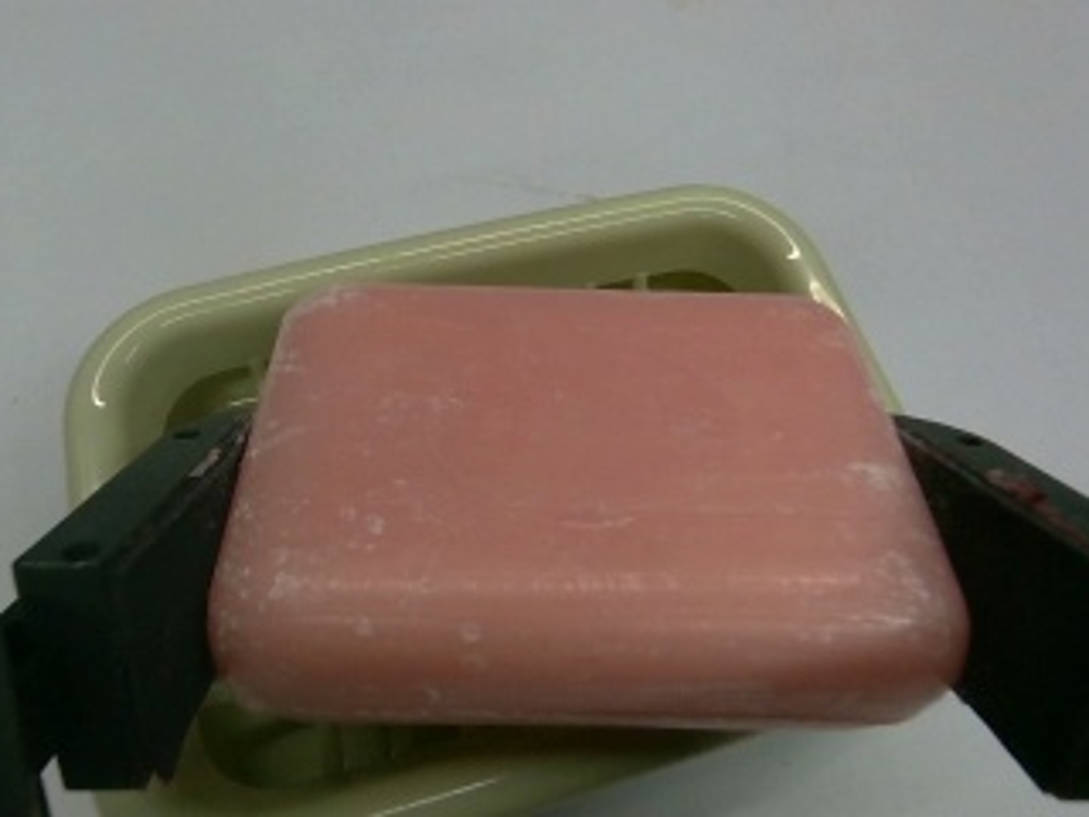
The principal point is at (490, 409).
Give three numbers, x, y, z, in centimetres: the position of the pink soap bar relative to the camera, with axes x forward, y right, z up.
(7.1, 0.9, -1.1)
